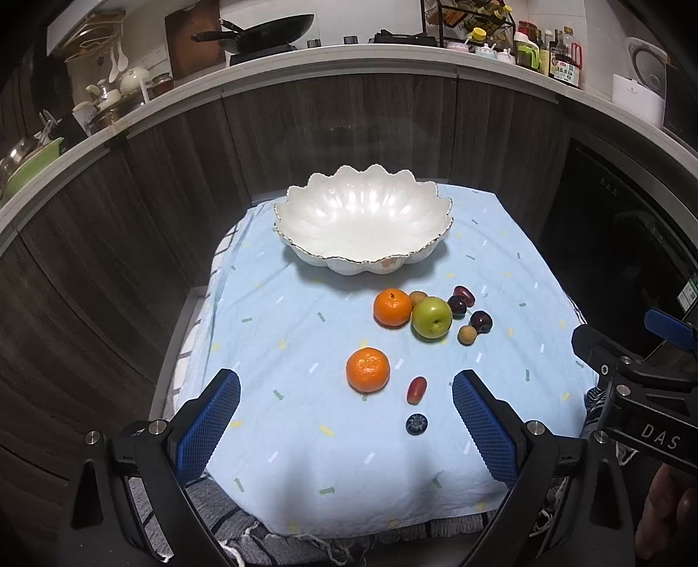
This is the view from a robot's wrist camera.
camera-nearest of the mandarin located at [367, 369] and the blue cloth located at [278, 349] ... mandarin
distance from camera to the small brown fruit located at [466, 335] (mm) ... 290
the red grape located at [416, 389] depth estimate (mm) ... 255
